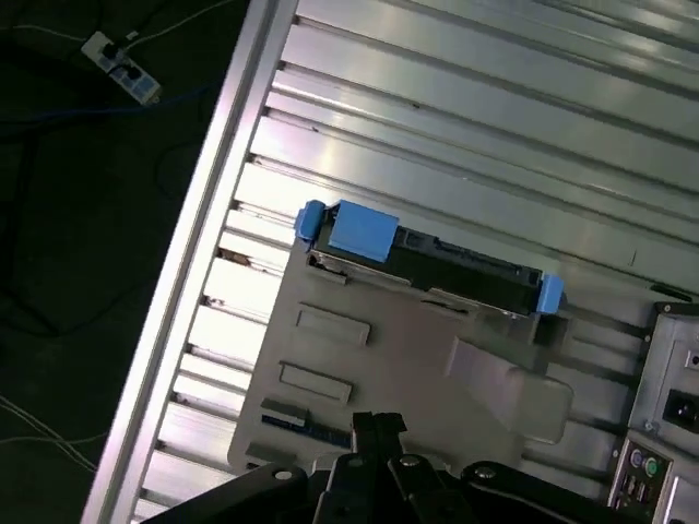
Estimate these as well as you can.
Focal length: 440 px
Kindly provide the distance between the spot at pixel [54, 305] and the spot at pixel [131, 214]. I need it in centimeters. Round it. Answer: Straight line: 32 cm.
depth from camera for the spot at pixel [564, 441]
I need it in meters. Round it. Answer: Close to 0.34 m.
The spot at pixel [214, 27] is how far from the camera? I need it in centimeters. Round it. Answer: 119 cm, roughly.
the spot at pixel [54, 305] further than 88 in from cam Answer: no
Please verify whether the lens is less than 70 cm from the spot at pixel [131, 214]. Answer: no
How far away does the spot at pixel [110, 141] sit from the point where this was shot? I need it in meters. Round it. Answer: That's 1.18 m.
